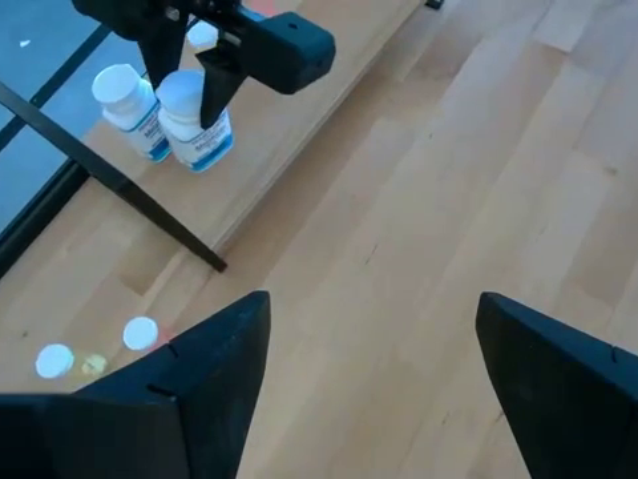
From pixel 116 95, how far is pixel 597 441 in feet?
1.30

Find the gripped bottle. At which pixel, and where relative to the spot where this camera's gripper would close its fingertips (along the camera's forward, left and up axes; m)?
(197, 120), offset (0.230, 0.108, 0.113)

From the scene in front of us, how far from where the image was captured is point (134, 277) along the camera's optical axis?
43.3 cm

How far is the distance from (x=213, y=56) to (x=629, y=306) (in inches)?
15.34

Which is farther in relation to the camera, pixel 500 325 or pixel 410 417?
pixel 410 417

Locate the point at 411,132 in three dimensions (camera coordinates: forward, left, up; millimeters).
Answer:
(453, -98, 113)

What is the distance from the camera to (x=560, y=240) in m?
0.39

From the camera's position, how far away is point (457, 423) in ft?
1.14

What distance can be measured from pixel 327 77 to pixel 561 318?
318 mm

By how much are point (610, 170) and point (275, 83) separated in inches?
13.52

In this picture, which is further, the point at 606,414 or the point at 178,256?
the point at 178,256

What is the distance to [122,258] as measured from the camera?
1.450ft

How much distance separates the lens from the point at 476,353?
365 millimetres

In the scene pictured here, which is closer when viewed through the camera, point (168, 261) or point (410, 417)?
point (410, 417)

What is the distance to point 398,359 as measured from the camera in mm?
373

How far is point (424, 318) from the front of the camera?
382 mm

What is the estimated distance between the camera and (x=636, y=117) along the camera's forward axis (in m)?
0.43

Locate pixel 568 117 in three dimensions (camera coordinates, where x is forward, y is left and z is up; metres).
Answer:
(0.436, -0.258, 0.126)
